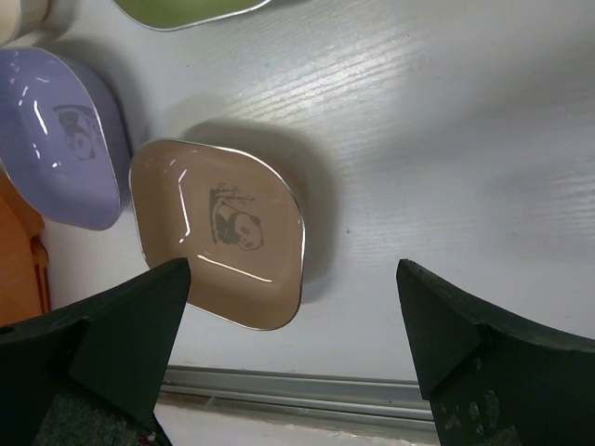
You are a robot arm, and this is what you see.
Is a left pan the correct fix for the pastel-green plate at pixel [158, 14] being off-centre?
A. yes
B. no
A
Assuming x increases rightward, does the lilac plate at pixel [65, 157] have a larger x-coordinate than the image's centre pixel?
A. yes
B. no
B
